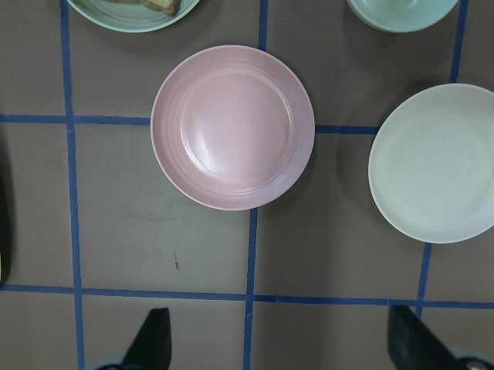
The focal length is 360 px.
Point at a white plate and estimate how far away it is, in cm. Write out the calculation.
Location: (431, 161)
Edges: (431, 88), (431, 241)
Size in pixels = 241 − 88 = 153 px
Real size ≈ 19.5 cm
Distance from the camera = focal length × real size ÷ size in pixels = 360 × 19.5 ÷ 153 = 45.9 cm
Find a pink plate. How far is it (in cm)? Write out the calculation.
Location: (232, 117)
Edges: (233, 45), (233, 209)
Size in pixels = 209 − 45 = 164 px
Real size ≈ 20.3 cm
Distance from the camera = focal length × real size ÷ size in pixels = 360 × 20.3 ÷ 164 = 44.6 cm
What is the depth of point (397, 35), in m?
0.440
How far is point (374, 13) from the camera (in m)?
0.426
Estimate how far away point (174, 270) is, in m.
0.499
